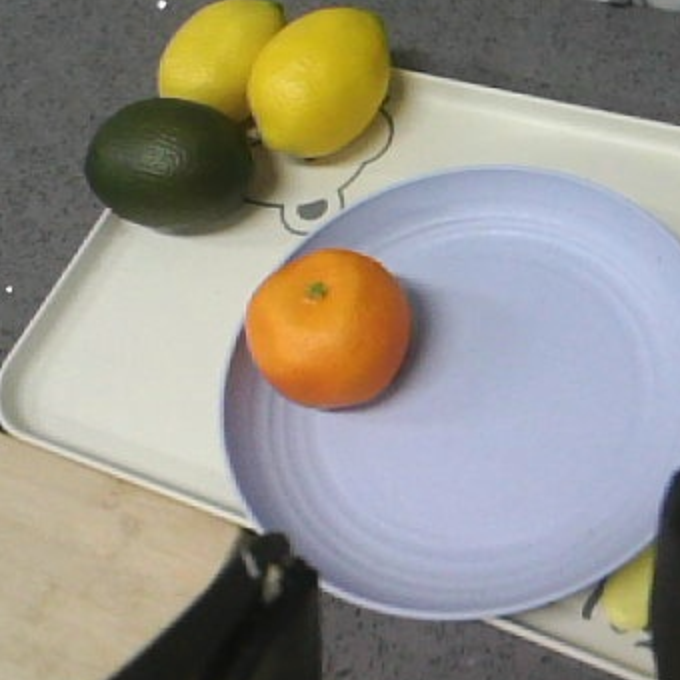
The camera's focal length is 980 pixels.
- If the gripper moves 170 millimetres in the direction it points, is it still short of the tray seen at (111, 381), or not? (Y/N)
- Y
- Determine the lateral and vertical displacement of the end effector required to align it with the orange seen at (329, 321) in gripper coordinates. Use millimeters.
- left 59 millimetres; down 70 millimetres
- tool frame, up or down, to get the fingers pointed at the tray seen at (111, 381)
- down
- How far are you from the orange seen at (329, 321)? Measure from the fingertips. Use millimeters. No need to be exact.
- roughly 302 millimetres
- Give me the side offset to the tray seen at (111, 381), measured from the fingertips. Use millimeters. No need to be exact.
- left 178 millimetres
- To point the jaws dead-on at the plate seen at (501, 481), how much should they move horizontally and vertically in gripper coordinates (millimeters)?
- right 14 millimetres; down 143 millimetres
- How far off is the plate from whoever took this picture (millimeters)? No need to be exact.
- roughly 432 millimetres
